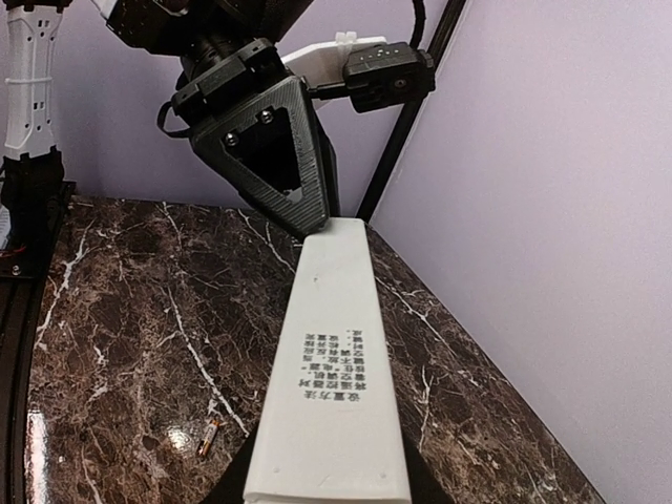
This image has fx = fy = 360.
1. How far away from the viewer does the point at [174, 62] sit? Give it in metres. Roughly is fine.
0.56
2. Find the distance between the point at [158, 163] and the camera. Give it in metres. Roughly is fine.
0.65
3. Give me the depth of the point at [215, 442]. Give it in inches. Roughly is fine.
12
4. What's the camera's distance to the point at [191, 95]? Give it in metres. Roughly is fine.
0.17
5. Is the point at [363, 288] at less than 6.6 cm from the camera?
no
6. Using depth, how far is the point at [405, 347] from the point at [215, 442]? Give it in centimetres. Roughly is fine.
34
